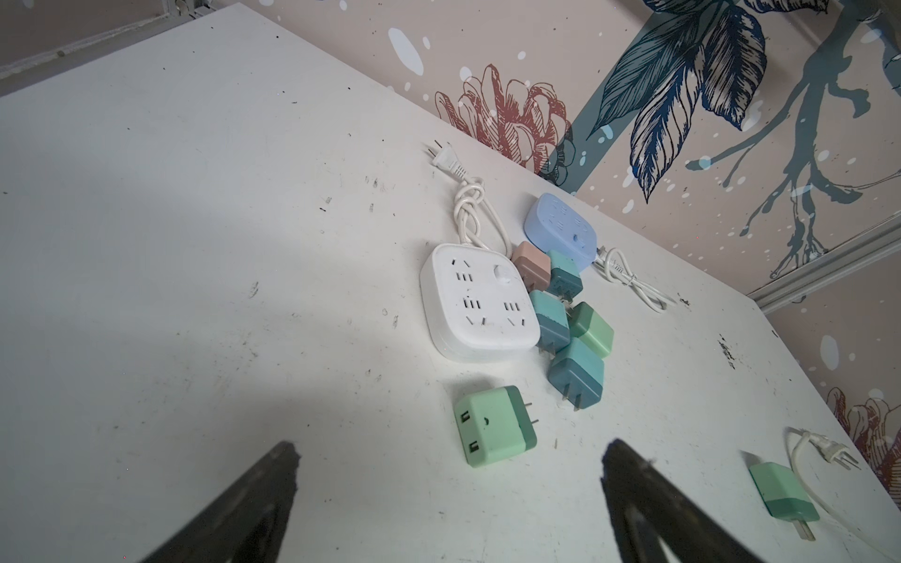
**Question:** Determine which object is narrower in real life: the white square socket block at (475, 301) or the light green plug.
**Answer:** the light green plug

**Question:** Assuming the light green plug stays put, should the white square socket block at (475, 301) be carried down or up in the picture to reach it?
**Answer:** down

